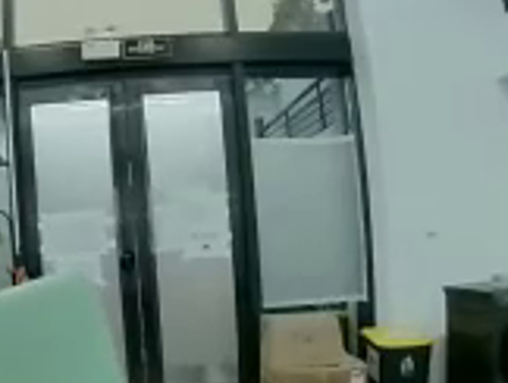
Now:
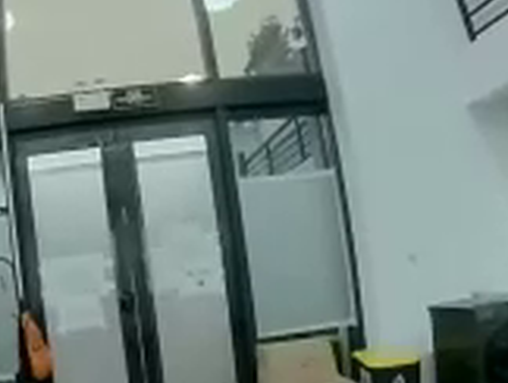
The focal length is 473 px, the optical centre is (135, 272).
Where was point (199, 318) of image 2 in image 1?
[202, 283]
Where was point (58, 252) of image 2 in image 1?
[58, 207]
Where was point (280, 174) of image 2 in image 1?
[297, 138]
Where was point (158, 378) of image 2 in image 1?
[156, 342]
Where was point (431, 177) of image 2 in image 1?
[456, 151]
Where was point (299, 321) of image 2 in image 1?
[307, 293]
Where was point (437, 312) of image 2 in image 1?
[453, 293]
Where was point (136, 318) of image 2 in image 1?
[136, 279]
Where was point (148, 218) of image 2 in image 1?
[155, 175]
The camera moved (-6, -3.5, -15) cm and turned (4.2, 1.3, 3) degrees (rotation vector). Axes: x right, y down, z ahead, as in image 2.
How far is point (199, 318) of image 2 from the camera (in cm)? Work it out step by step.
In image 1: (202, 283)
Lens distortion: small
Without the rotation = (202, 283) rotated by (-4.2, -1.3, -3) degrees = (193, 314)
Disparity in x = 193 - 199 = -6 px, too small to triangulate
Estimated depth ≈ 333.1 cm
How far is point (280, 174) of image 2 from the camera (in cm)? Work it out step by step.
In image 1: (297, 138)
Lens distortion: too large to triangulate
Estimated depth ≈ 340.8 cm
